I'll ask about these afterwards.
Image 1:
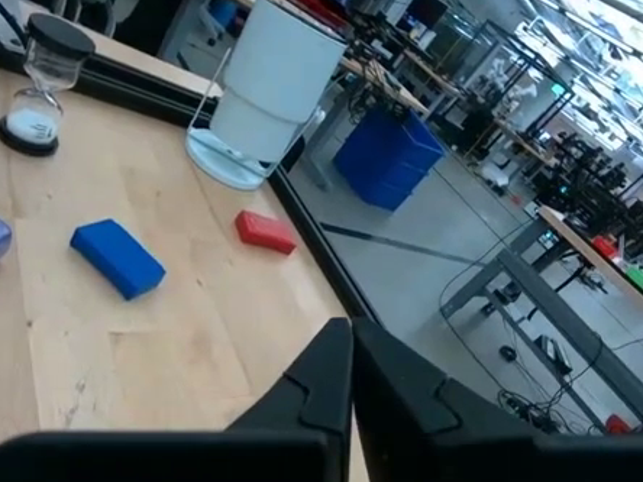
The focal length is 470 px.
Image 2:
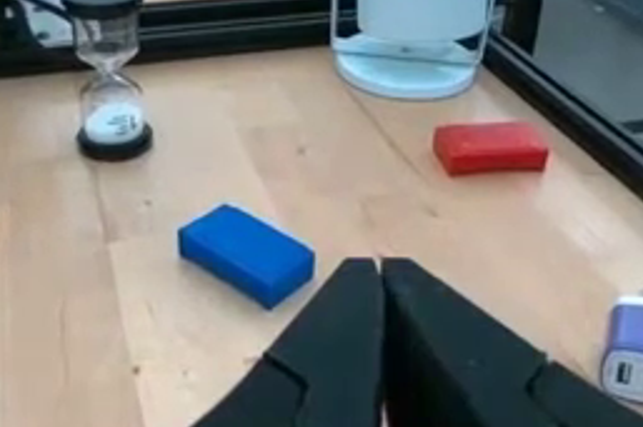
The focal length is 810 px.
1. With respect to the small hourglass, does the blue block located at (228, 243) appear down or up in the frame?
down
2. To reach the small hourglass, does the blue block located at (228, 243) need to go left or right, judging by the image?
left
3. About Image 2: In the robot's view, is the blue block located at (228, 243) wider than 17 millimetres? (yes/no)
yes
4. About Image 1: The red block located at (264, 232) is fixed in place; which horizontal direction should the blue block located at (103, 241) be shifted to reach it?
right
